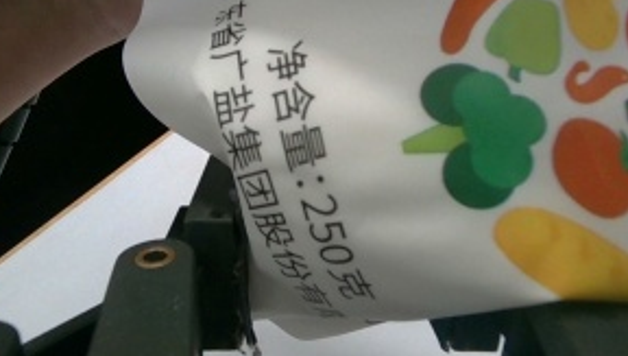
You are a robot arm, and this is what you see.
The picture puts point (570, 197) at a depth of 6.5 centimeters.
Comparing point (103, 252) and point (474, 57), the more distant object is point (103, 252).
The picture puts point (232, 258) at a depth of 8.0 centimeters.
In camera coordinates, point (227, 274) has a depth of 8.0 centimeters.
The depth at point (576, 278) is 6.5 centimeters.
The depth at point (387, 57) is 6.6 centimeters.
